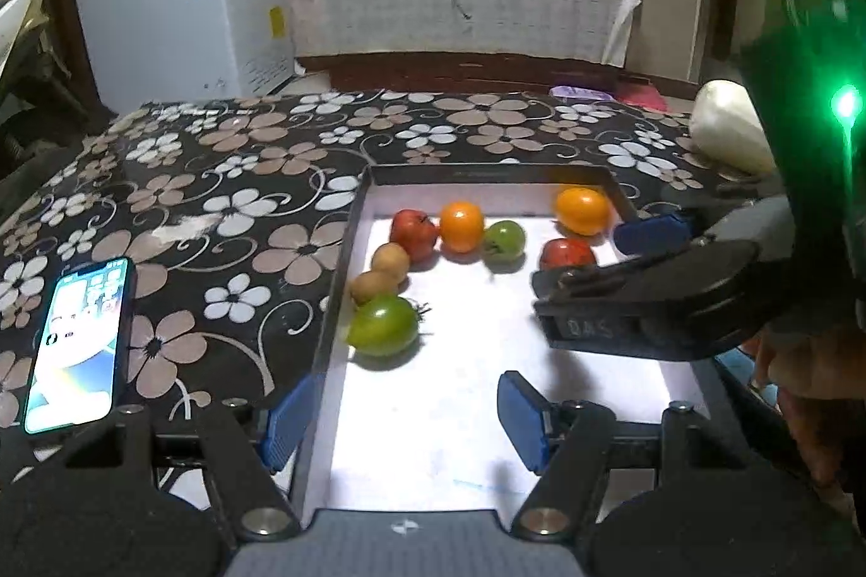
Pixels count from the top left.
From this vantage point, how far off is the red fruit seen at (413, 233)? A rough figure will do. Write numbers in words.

Twenty-eight centimetres

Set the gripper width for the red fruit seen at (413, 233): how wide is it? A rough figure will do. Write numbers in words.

Three centimetres

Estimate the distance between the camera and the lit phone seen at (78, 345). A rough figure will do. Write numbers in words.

Twenty-four centimetres

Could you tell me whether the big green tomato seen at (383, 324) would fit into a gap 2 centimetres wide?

No

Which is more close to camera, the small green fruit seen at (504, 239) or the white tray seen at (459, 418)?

The white tray

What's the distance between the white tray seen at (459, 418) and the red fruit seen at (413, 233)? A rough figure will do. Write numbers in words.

Twelve centimetres

